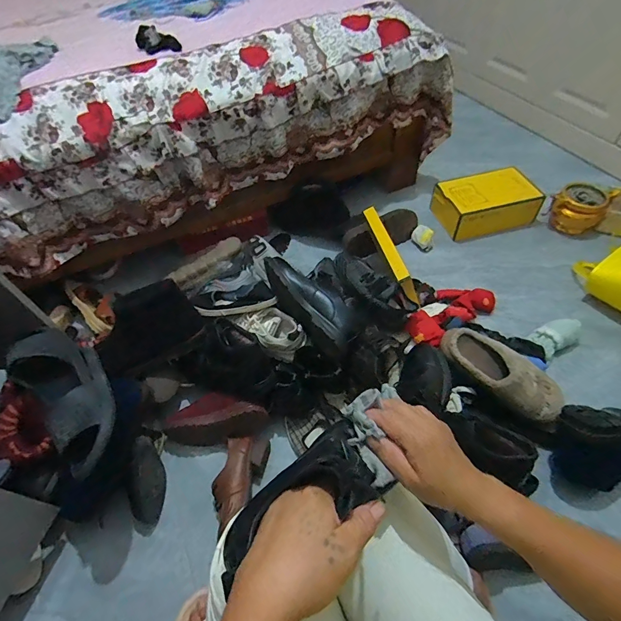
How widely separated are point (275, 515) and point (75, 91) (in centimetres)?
102.0

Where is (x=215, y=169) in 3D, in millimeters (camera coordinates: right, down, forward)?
(-261, -389, 1019)

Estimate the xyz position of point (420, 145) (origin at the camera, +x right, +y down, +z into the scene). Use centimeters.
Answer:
(36.2, -54.5, 122.4)

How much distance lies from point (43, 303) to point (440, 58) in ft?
4.276

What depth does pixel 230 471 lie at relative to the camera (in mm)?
751

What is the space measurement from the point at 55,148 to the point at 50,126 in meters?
0.052

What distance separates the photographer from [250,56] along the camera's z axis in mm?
945

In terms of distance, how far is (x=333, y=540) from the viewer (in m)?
0.258

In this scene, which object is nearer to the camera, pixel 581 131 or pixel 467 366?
pixel 467 366

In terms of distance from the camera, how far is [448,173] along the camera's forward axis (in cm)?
140.9

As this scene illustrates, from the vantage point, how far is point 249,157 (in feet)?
3.392

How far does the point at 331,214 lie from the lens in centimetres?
120.2

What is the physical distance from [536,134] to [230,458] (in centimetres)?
174.1

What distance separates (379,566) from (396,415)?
149 mm

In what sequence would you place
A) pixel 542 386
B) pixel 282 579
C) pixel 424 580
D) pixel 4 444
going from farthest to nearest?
pixel 542 386 > pixel 4 444 > pixel 424 580 > pixel 282 579

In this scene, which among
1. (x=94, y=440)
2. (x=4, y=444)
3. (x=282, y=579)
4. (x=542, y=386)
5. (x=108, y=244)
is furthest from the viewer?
(x=108, y=244)

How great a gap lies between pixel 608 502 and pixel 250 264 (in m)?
0.958

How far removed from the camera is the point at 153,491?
767mm

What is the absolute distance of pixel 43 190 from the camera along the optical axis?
2.834ft

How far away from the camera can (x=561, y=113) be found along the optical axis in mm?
1453

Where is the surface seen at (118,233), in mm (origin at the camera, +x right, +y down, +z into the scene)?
(-521, -209, 1005)

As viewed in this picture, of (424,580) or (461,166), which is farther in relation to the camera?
(461,166)

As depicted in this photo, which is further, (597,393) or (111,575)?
(597,393)
